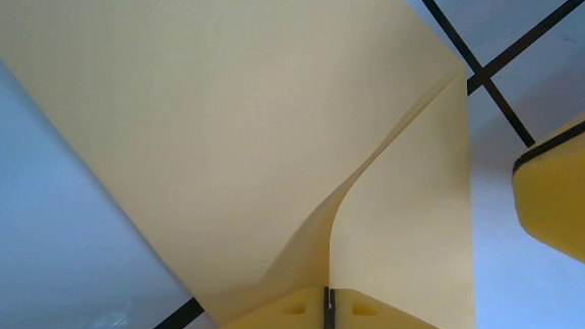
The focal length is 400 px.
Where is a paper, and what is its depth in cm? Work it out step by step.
Location: (225, 64)
Edge pixels: (58, 129), (466, 129)
Apparent size = 466 - 58 = 408 px
True size ≈ 10.5 cm
Depth = focal length · true size / apparent size = 400 · 10.5 / 408 = 10.3 cm
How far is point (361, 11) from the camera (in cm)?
11.7
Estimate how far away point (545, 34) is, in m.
0.14
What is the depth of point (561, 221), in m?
0.08
